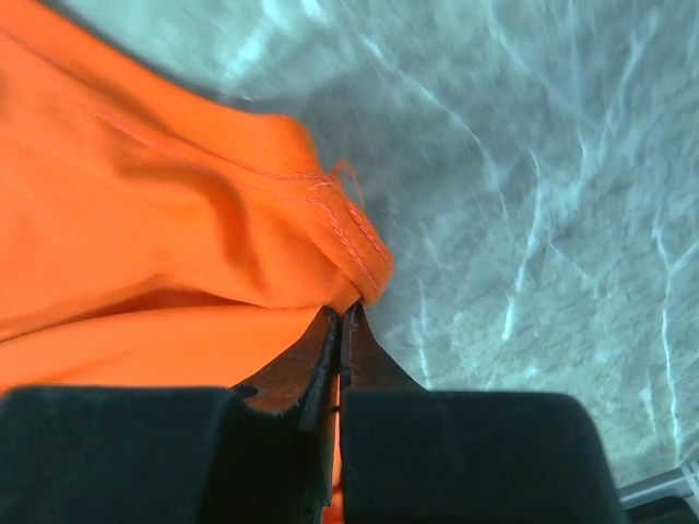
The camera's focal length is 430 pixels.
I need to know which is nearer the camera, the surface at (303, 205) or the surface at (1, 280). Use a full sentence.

Of the surface at (303, 205) and the surface at (1, 280), nearest the camera position is the surface at (303, 205).

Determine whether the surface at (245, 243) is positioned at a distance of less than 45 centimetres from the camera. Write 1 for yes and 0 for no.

1

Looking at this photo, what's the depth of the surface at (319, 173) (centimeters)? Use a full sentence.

Measured from the camera, the surface at (319, 173) is 18.4 centimetres away.

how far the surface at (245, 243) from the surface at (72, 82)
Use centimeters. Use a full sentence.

The estimated distance from the surface at (72, 82) to the surface at (245, 243) is 9.7 centimetres.

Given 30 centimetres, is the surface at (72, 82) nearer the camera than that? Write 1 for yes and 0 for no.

1

